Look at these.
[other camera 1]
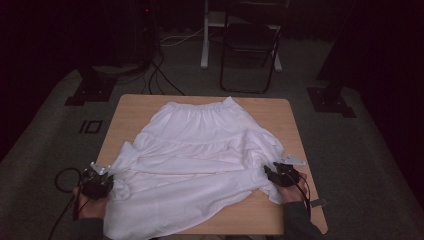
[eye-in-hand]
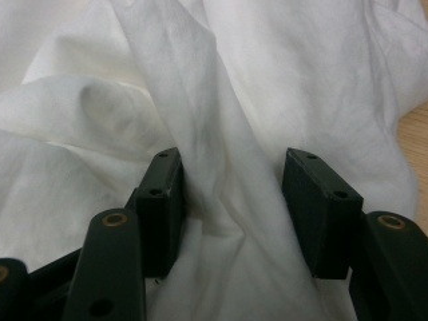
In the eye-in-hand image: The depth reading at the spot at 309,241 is 3.2 inches.
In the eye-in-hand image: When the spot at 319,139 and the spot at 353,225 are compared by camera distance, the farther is the spot at 319,139.
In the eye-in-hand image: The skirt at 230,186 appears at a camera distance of 3.9 inches.
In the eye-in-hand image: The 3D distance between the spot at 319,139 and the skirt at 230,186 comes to 1.5 inches.
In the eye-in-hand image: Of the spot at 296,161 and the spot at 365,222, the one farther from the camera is the spot at 296,161.
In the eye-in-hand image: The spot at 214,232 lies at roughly 3.8 inches from the camera.
